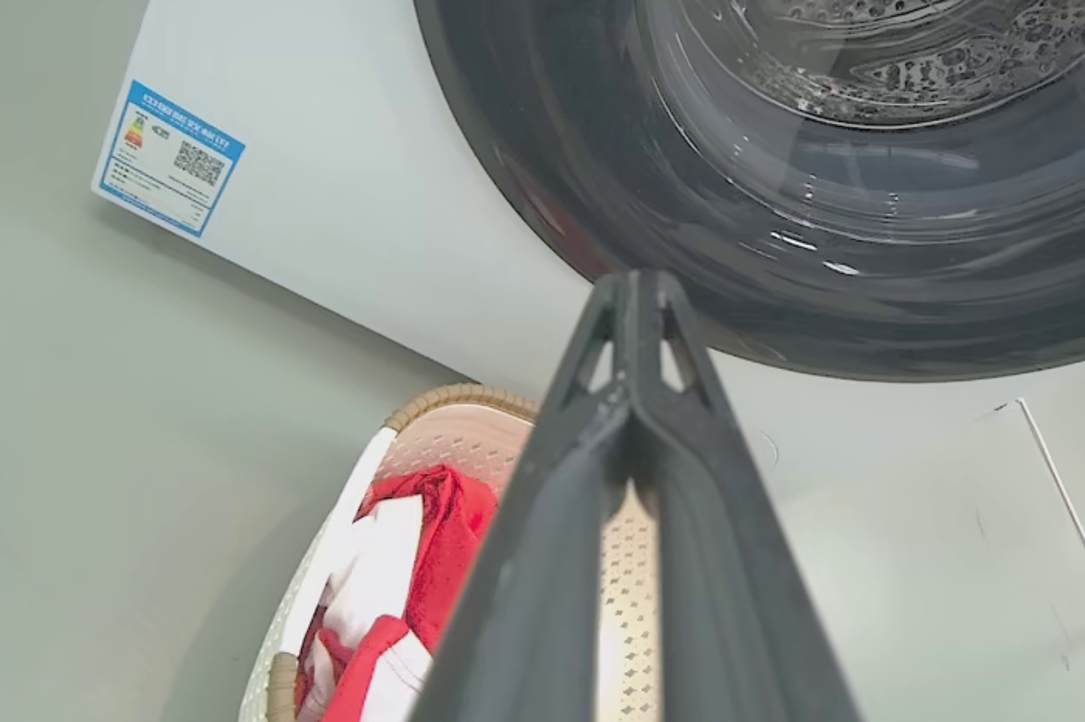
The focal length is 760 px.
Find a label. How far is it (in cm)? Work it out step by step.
Location: (172, 157)
Edges: (116, 135), (222, 188)
Size in the image = √((222 - 116)² + (188 - 135)²) = 119 px
Actual size ≈ 6.8 cm
Depth = focal length × actual size / size in the image = 760 × 6.8 / 119 = 43.4 cm
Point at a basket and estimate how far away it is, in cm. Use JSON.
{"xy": [462, 425], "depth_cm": 47.6}
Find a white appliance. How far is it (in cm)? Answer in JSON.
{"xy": [296, 157], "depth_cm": 44.2}
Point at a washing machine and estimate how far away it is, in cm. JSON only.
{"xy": [938, 6], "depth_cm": 39.0}
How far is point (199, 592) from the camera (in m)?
0.435
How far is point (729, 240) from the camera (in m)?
0.433
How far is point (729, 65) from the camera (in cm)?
40.2
